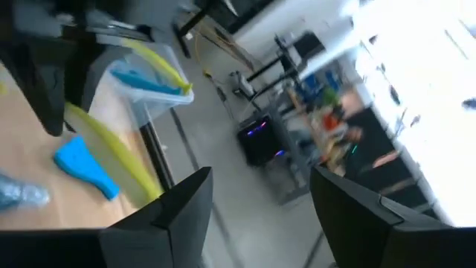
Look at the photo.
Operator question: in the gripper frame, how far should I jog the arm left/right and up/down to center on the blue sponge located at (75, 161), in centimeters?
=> left by 25.3; down by 10.1
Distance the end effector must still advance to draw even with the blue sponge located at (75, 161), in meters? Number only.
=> 0.214
